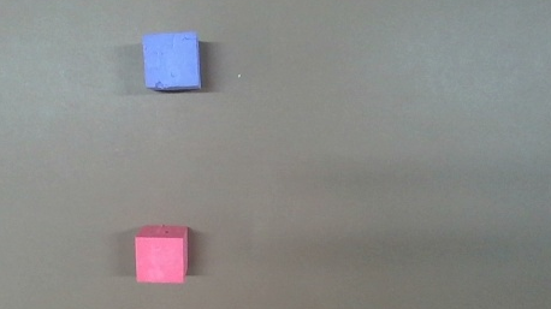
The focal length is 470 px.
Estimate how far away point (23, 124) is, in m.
0.60
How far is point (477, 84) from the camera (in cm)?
58.3
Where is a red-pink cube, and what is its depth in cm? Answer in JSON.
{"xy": [163, 256], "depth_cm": 58.1}
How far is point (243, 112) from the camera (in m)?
0.60
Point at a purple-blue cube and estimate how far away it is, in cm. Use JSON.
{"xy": [173, 61], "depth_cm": 52.7}
